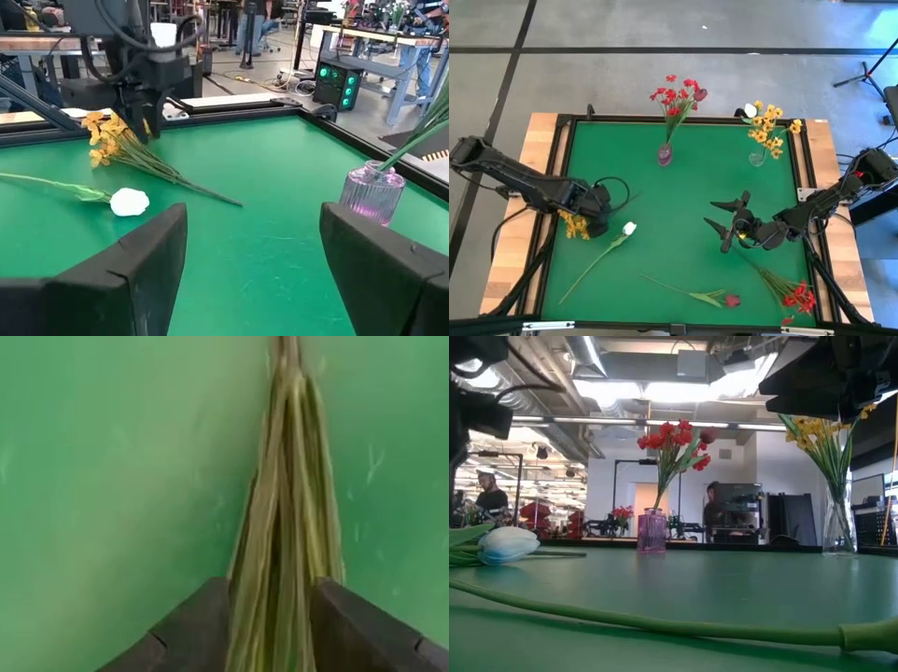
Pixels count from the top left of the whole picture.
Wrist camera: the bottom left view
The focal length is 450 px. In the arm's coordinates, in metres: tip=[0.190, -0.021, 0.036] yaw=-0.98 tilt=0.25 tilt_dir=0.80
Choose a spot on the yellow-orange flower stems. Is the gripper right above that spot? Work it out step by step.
Yellow-orange flower stems: at (282, 544)
Spot straight below the gripper: (251, 569)
Offset right in the picture ≈ 0.009 m
Offset up in the picture ≈ 0.008 m
Picture right, in the arm's axes = (cos(yaw), sin(yaw)) = (cos(-0.98), sin(-0.98)) = (0.557, -0.830)
Picture up, in the arm's axes = (-sin(yaw), cos(yaw)) = (0.830, 0.557)
Move = offset right * picture right + offset up * picture up = 0.009 * (0.557, -0.830) + 0.008 * (0.830, 0.557) = (0.012, -0.003) m
Goal = tip + move = (0.190, -0.021) + (0.012, -0.003) = (0.202, -0.024) m
Length of the move = sqrt(0.012^2 + (-0.003)^2) = 0.012 m
Lined up (within 0.02 m)? 0.012 < 0.02, so yes
